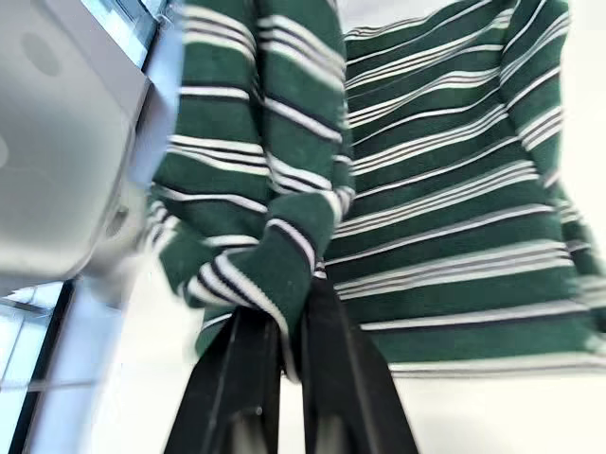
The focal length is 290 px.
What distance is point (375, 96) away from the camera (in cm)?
21.4

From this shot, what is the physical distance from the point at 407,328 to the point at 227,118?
0.126 m

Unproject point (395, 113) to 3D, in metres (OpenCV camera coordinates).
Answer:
(0.066, -0.094, 0.201)

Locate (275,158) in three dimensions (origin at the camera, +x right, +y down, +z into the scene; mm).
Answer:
(-9, -31, 100)

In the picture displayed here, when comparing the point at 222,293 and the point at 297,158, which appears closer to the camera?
the point at 222,293

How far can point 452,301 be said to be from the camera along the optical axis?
142 millimetres

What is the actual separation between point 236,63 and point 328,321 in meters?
0.092

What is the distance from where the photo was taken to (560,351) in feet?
0.398

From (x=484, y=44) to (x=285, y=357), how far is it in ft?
0.785

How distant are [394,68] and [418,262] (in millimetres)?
155

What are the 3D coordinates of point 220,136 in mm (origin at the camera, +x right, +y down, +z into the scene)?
(-29, -40, 102)

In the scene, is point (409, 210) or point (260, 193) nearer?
point (260, 193)

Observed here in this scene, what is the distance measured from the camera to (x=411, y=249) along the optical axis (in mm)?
164

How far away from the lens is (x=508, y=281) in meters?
0.137

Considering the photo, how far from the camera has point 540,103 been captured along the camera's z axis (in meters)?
0.158

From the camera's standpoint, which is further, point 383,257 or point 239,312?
point 383,257

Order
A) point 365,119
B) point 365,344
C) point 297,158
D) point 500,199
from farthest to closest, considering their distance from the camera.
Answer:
point 365,119
point 500,199
point 297,158
point 365,344

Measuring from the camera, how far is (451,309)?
141 millimetres

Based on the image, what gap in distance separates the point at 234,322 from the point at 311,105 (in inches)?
2.95

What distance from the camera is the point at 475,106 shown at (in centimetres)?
17.7

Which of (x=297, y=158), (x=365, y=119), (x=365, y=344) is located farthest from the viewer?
(x=365, y=119)

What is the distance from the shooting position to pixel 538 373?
122 millimetres

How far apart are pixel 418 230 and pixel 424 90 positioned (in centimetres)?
10.4
